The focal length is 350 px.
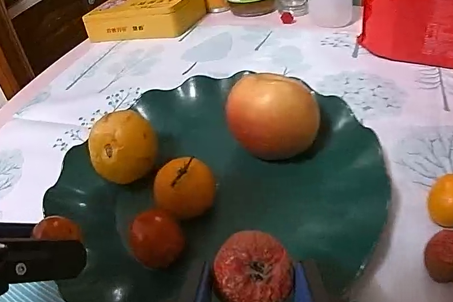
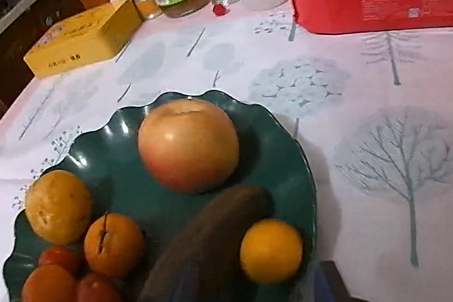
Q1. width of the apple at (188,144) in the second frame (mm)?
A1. 64 mm

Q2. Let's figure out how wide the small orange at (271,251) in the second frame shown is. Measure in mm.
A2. 32 mm

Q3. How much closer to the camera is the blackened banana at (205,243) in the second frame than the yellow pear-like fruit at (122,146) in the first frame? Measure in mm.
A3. 64 mm

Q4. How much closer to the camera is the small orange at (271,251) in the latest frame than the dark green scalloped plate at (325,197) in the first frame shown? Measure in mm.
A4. 64 mm

